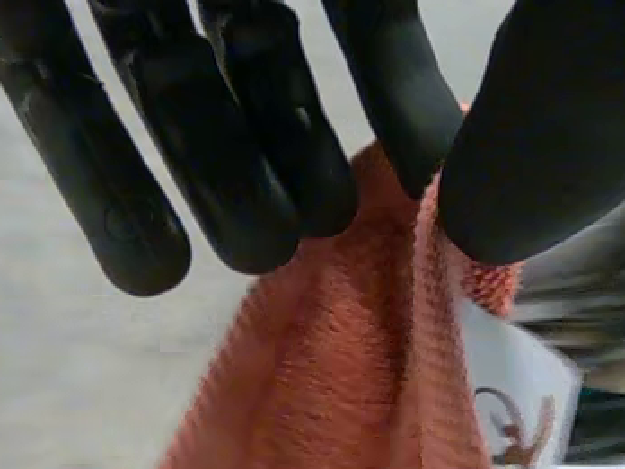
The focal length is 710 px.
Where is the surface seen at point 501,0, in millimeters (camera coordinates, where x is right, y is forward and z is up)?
(376, 1407, 462)

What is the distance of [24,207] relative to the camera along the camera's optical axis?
0.654m

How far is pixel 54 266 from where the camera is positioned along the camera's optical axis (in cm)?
66.3

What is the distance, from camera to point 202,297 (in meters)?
0.772

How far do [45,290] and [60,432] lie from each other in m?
0.130

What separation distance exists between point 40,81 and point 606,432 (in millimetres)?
521

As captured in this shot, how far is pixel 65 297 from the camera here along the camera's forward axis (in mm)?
664

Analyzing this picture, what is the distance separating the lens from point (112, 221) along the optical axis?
12.3 centimetres

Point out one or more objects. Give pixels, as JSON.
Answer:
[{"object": "small white label", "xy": [521, 439]}]

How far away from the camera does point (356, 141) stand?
1.006 metres

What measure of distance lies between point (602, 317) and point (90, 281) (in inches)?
18.24

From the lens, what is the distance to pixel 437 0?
1228 mm

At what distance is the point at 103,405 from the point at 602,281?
46.2 centimetres

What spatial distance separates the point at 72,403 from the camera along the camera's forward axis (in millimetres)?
649

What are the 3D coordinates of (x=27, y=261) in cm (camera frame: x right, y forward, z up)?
(-25.8, 64.5, -2.5)
